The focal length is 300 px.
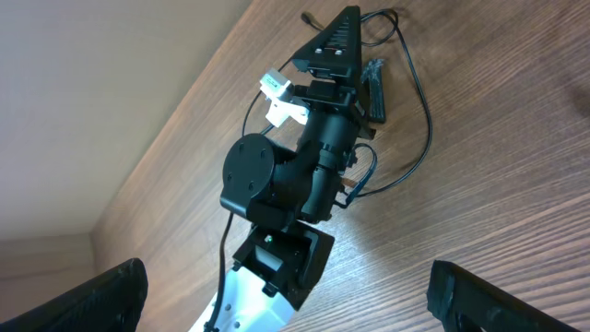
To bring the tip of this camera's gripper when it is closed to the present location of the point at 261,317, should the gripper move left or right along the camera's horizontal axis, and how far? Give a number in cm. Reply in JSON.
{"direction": "left", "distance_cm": 2.6}

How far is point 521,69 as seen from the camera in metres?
0.284

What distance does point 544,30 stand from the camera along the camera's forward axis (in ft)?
0.900

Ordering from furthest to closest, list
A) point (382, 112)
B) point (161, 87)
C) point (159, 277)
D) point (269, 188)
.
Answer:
point (159, 277)
point (161, 87)
point (382, 112)
point (269, 188)

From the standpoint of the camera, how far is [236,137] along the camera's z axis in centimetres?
54.8

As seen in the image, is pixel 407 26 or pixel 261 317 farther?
pixel 407 26

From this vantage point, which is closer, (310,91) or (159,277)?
(310,91)

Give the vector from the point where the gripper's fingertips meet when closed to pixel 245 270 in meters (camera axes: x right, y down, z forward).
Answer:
(-0.043, 0.064, 0.185)

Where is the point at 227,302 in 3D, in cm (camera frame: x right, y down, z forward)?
(-5.8, 12.2, 26.6)

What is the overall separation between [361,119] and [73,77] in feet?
1.749

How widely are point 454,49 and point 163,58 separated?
0.505 metres

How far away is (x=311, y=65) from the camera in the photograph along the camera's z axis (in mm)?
271

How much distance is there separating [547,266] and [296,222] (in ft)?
0.752

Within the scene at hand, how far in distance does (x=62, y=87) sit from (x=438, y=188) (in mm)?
640

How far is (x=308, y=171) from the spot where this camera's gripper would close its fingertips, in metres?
0.186

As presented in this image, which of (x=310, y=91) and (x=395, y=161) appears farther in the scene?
(x=395, y=161)

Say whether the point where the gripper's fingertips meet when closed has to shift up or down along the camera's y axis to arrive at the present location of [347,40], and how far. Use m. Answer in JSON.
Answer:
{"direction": "up", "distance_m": 0.150}

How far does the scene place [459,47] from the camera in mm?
319

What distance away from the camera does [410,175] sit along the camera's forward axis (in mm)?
347

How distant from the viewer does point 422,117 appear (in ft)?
1.119

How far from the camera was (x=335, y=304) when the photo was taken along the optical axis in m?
0.403

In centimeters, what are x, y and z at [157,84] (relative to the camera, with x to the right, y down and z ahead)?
(-28.3, -17.1, 62.5)

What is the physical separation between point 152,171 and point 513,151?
0.732 m

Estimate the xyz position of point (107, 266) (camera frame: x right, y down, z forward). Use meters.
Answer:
(-0.574, 0.313, 0.921)

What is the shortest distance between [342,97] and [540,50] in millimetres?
191

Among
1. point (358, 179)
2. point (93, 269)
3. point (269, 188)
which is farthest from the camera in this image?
point (93, 269)

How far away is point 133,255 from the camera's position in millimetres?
805
